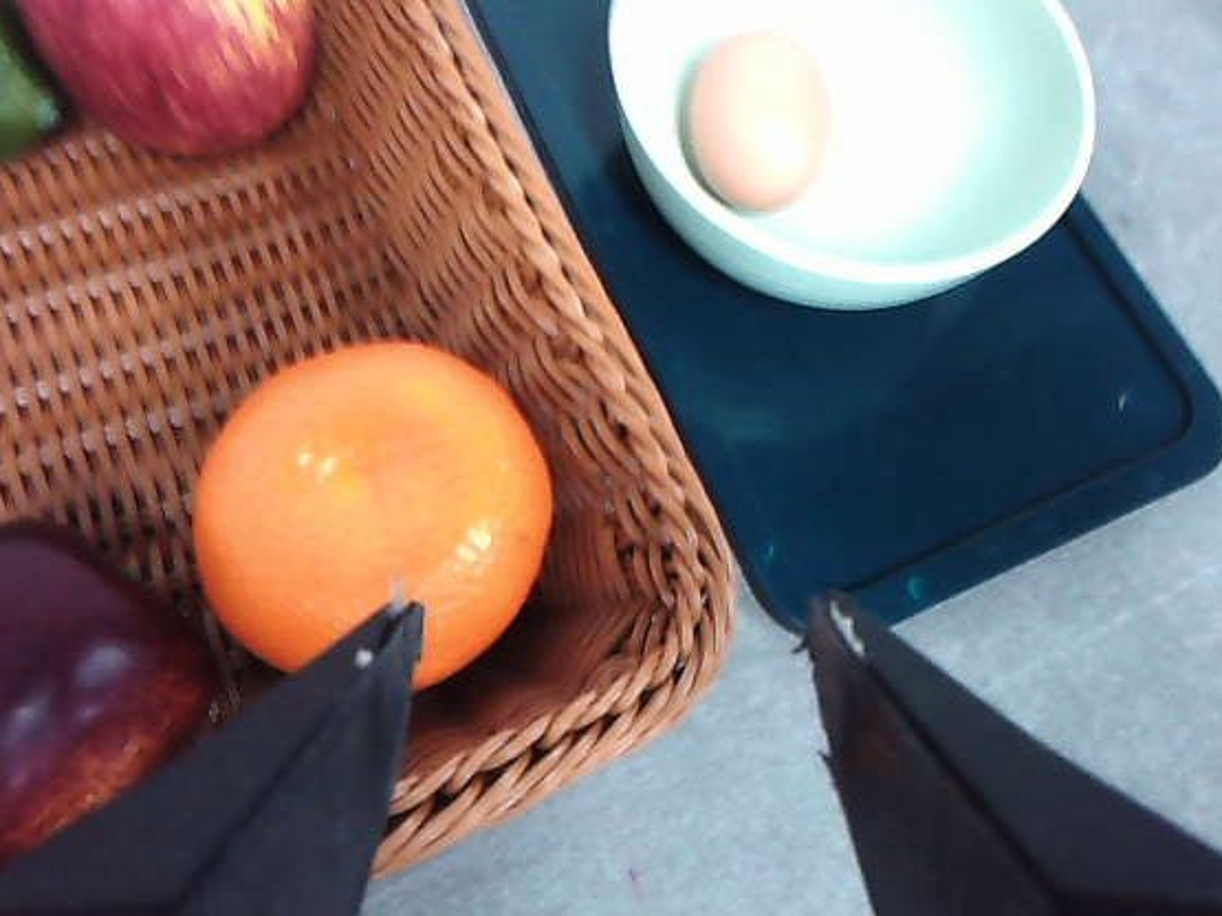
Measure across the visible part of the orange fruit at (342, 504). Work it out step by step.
Physical span ≈ 7.4 cm
Edge pixels: (196, 486), (546, 531)
Span in the image = √((546 - 196)² + (531 - 486)²) = 353 px
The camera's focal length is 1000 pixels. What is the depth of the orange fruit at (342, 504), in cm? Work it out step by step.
Depth = focal length × physical span / span in the image = 1000 × 7.4 / 353 = 21.0 cm
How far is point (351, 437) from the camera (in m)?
0.21
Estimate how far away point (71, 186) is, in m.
0.28
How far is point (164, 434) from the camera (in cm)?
26.1
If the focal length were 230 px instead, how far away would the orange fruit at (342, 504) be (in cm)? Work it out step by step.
Depth = focal length × physical span / span in the image = 230 × 7.4 / 353 = 4.8 cm
